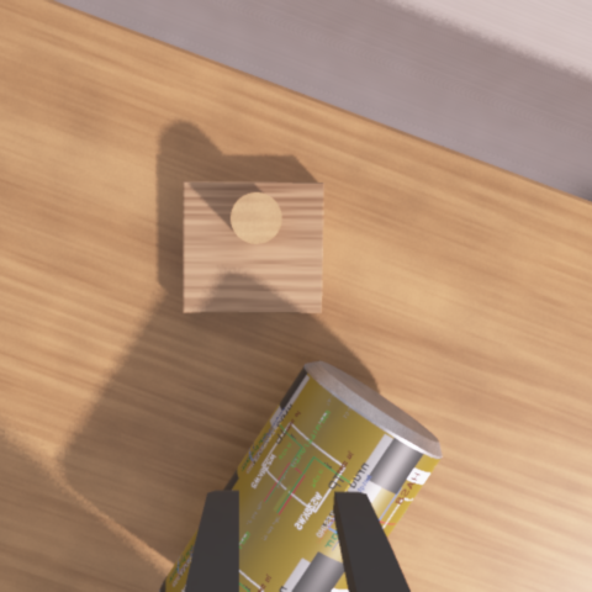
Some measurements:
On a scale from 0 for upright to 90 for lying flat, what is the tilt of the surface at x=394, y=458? 77 degrees
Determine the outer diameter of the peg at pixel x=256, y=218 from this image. 2.1 centimeters
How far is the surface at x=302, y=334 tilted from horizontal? 0 degrees
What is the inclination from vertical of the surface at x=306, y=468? 59 degrees
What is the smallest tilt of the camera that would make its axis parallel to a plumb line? 7 degrees
